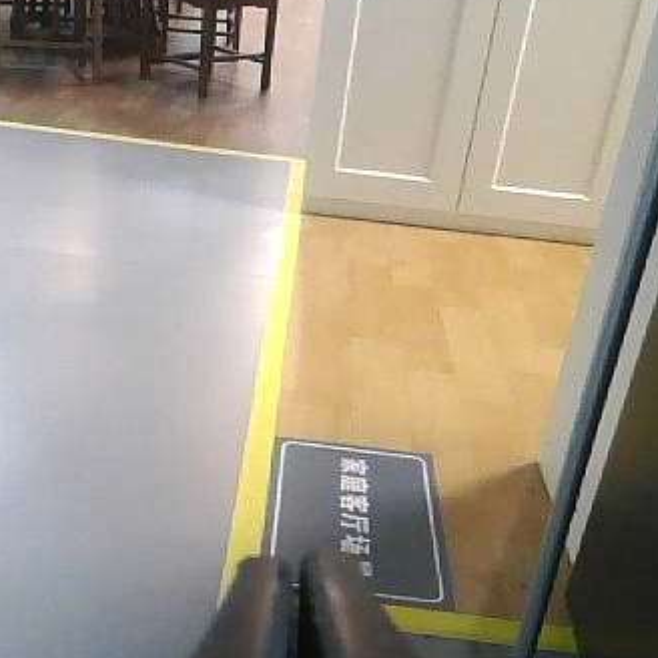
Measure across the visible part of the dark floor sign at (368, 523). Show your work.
Actual size ≈ 29.4 cm
Edge pixels: (270, 513), (442, 532)
Size in the image = √((442 − 270)² + (532 − 513)²) = 173 px
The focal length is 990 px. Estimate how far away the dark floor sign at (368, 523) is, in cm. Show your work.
Depth = focal length × actual size ÷ size in the image = 990 × 29.4 ÷ 173 = 168.2 cm
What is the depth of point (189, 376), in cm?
209.7
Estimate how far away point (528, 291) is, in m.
2.699
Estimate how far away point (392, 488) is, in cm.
179.7
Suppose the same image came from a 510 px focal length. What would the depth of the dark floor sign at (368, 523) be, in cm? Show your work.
Depth = focal length × actual size ÷ size in the image = 510 × 29.4 ÷ 173 = 86.7 cm
